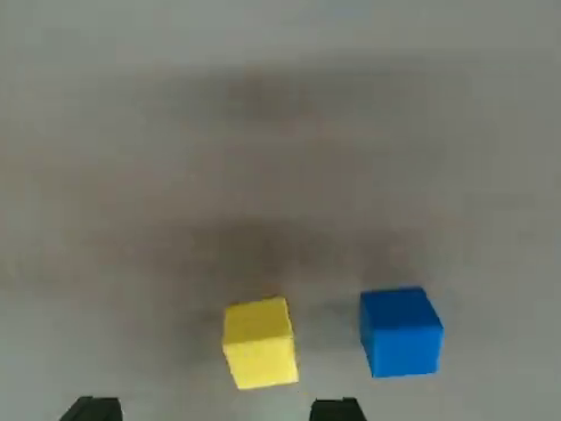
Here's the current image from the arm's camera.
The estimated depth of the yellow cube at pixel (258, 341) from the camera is 32.5 cm.
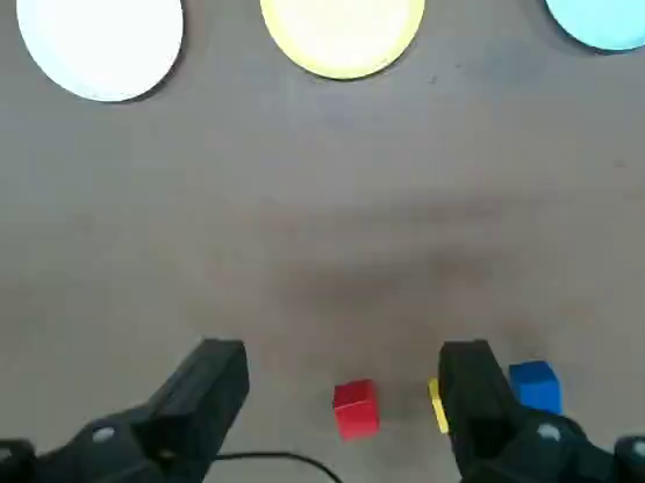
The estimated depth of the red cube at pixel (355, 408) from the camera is 55.3 cm.
